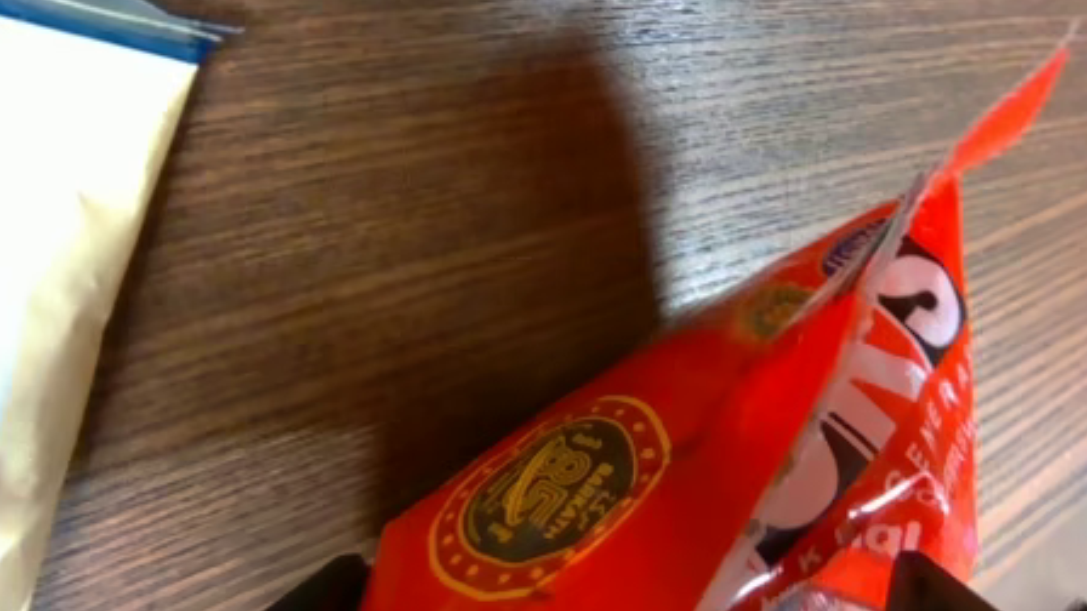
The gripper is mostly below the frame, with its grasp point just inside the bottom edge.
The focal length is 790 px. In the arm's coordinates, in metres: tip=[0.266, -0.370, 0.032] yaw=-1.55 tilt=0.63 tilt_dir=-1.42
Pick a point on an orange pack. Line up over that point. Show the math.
Orange pack: pixel (733, 476)
Where the gripper would land: (474, 441)
Gap right in the image ≈ 0.005 m
Gap up in the image ≈ 0.021 m, after correcting for the viewing angle (in raw pixels, the point is below the landing spot)
Image right, in the arm's axes = (cos(yaw), sin(yaw)) = (cos(-1.55), sin(-1.55)) = (0.021, -1.000)
Image up, in the arm's axes = (-sin(yaw), cos(yaw)) = (1.000, 0.021)
Move = gap right × image right + gap up × image up = 0.005 × (0.021, -1.000) + 0.021 × (1.000, 0.021) = (0.021, -0.005) m
Goal = tip + move = (0.266, -0.370) + (0.021, -0.005) = (0.287, -0.375) m
Distance to move = √(0.021² + (-0.005)²) = 0.022 m
Lined up already (within 0.02 m)? 0.022 ≥ 0.02, so no
